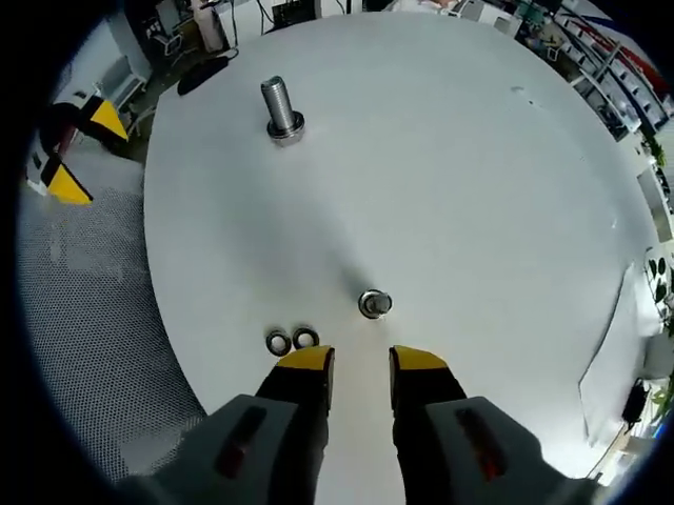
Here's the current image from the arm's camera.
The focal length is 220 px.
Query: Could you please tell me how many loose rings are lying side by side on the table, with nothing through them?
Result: There are two loose rings lying side by side.
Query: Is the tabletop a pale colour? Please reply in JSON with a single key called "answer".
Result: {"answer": "yes"}
Query: How far is the stud at x=374, y=304 to the washers at x=293, y=340?
Result: Best guess: 6.3 cm.
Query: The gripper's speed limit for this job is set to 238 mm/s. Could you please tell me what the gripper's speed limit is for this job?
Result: The gripper's speed limit is 238 mm/s.
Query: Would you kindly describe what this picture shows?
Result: A gripper with yellow-tipped fingers is held over a pale table with some small metal hardware on it, in a cluttered room.
Query: Hey, how wide's the stud at x=374, y=304?
Result: Around 2.3 cm, I'd say.
